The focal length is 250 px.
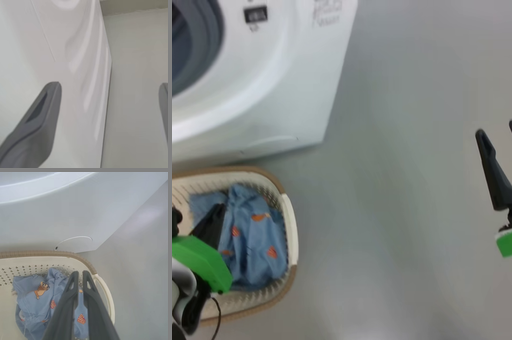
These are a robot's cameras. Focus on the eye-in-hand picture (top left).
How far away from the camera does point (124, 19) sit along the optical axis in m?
1.05

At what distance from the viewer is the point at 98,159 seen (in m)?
0.53

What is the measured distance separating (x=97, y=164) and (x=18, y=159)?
47.4 cm

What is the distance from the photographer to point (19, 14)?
0.850 ft

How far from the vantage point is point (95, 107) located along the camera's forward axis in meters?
0.56

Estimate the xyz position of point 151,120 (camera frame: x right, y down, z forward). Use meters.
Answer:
(0.171, 0.093, 0.621)

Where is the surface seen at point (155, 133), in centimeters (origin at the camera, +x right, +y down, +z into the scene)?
(17.2, 11.9, 59.0)

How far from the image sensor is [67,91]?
0.38m

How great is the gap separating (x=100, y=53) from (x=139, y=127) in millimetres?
215

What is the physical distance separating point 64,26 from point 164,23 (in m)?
0.68

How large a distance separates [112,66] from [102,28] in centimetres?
15.7

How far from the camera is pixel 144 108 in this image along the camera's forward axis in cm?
66.0

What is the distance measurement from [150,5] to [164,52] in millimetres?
321

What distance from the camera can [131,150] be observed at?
0.57 m

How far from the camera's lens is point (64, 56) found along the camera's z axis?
1.240 feet

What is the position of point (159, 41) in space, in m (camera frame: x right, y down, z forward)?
(0.272, -0.153, 0.864)

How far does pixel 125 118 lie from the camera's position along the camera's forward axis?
65.2cm
